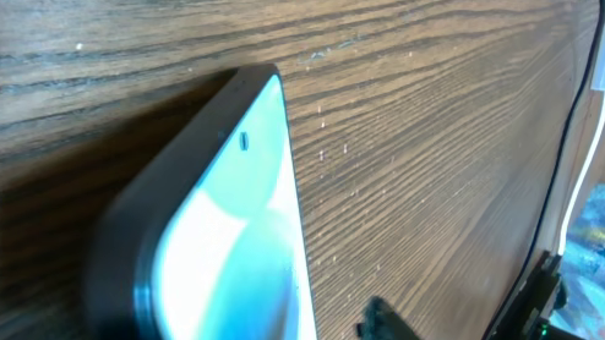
Depth to the point at (93,109), please. In centimetres, please.
=> 7.4 centimeters
What's the depth to the point at (447,234) (centimetres)?
=> 24.0 centimeters
How far is the point at (447,234) to the point at (179,299) (centimetres)?
=> 21.5 centimeters
Can you estimate how far the point at (208,294) is from the point at (540,141) (centimetres)?
=> 37.7 centimeters
Distance to the point at (540,141) exceeds distance to the point at (179,299) by how much (centimetres)?
=> 30.9 centimeters
Need depth of the point at (208,294) from the camera. In centimetres, please.
=> 5.9 centimeters
Work out how far the point at (474,274) is from the camera's viewpoint. In centimetres, please.
=> 31.1 centimeters
